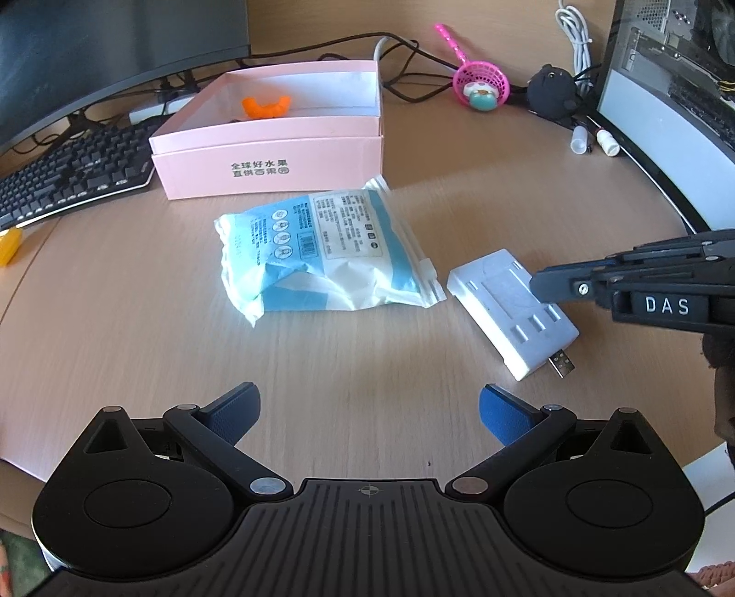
the surface at 562,194 further than 70 cm from cam
Return JSON. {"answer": false}
which one closer to camera, the surface at 327,387 or the surface at 447,582? Return JSON. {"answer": "surface at 447,582"}
which one is more distant the surface at 148,391 or the surface at 523,242
Return JSON. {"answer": "surface at 523,242"}
Work out how far the surface at 401,377 is from the surface at 562,194. [centimetres] Return JSON. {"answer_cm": 26.2}
